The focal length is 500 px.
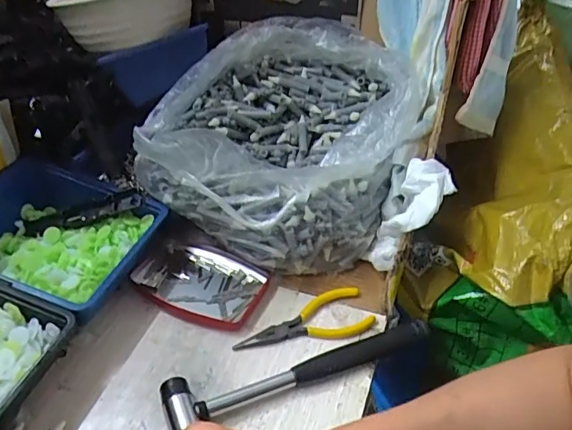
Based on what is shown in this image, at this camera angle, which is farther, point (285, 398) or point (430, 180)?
point (430, 180)

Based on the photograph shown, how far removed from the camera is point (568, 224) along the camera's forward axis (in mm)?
423

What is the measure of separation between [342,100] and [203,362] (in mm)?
325

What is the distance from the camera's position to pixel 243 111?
57.9cm

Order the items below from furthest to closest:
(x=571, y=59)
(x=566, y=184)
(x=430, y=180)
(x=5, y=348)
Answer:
(x=571, y=59)
(x=566, y=184)
(x=430, y=180)
(x=5, y=348)

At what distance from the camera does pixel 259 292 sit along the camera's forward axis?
48.8 cm

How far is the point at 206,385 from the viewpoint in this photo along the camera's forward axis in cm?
41.0

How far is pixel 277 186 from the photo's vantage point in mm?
461

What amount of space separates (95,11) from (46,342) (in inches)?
13.48

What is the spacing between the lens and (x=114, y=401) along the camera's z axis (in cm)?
40.0

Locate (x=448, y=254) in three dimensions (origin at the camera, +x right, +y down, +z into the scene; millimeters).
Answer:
(166, 40, 511)

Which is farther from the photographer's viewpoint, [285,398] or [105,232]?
[105,232]

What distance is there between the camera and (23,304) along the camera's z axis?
0.39 m

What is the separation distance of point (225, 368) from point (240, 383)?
0.02m

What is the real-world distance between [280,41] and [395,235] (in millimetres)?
274

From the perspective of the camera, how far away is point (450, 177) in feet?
1.59

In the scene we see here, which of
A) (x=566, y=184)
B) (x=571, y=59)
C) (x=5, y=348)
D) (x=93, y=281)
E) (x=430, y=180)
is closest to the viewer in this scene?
(x=5, y=348)

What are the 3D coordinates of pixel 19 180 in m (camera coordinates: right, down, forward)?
(-0.271, -0.035, 0.510)

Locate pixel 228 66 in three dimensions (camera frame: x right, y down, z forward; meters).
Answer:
(-0.069, -0.178, 0.601)

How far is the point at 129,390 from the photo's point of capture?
40.8cm

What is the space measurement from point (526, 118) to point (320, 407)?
396mm

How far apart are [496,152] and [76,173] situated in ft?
1.56

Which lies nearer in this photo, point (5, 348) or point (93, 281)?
point (5, 348)
